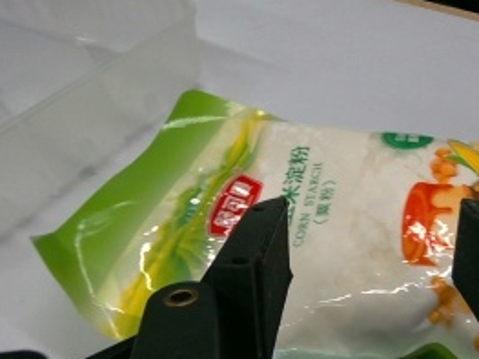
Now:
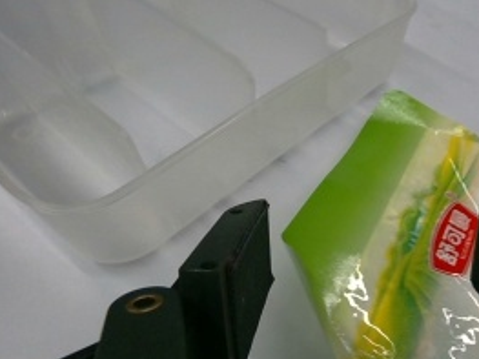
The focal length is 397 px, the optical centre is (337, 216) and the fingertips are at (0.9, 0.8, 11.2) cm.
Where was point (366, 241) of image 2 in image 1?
[140, 223]
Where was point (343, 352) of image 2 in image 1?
[103, 318]
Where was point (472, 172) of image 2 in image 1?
[257, 146]
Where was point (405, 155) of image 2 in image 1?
[199, 145]
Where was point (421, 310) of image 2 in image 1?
[191, 271]
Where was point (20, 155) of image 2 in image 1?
out of view
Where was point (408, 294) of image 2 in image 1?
[180, 260]
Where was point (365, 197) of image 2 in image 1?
[148, 187]
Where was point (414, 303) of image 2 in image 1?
[184, 266]
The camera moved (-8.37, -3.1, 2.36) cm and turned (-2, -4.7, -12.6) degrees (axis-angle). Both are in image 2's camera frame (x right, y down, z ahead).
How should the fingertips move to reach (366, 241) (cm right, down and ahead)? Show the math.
In image 1: (140, 223)
Lens distortion: small
Corrected for the turn = (140, 223) rotated by (2, 4.7, 12.6) degrees = (183, 171)
Disparity in x = 183 − 366 = -183 px
Pixels from centre = 183 − 337 = -154 px
Depth = (focal length × move right − pixels from centre × move ahead) ÷ disparity = (397 × (-8.37) − (-154) × 2.36) ÷ (-183) = (-3322.89 − (-363.44)) ÷ (-183) = -2959.45 ÷ (-183) = 16.2 cm
Right of the camera = (x − centre x) × depth ÷ focal length = (366 − 337) × 16.2 ÷ 397 = 1.2 cm
Down from the camera = (y − centre y) × depth ÷ focal length = (241 − 216) × 16.2 ÷ 397 = 1.0 cm
From the fingertips = (right, down, depth) − fingertips = (1.2, 1.0, 16.2) − (0.9, 0.8, 11.2) = (0.3, 0.2, 5.0) cm
Between the fingers? no
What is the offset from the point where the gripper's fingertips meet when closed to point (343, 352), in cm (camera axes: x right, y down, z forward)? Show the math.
In image 1: (103, 318)
Lens distortion: small
Corrected for the turn = (103, 318) rotated by (2, 4.7, 12.6) degrees = (132, 252)
Disparity in x = 132 − 343 = -211 px
Pixels from centre = 132 − 337 = -205 px
Depth = (focal length × move right − pixels from centre × move ahead) ÷ disparity = (397 × (-8.37) − (-205) × 2.36) ÷ (-211) = (-3322.89 − (-483.8)) ÷ (-211) = -2839.09 ÷ (-211) = 13.5 cm
Right of the camera = (x − centre x) × depth ÷ focal length = (343 − 337) × 13.5 ÷ 397 = 0.2 cm
Down from the camera = (y − centre y) × depth ÷ focal length = (352 − 216) × 13.5 ÷ 397 = 4.6 cm
From the fingertips = (right, down, depth) − fingertips = (0.2, 4.6, 13.5) − (0.9, 0.8, 11.2) = (-0.7, 3.8, 2.3) cm
Between the fingers? no
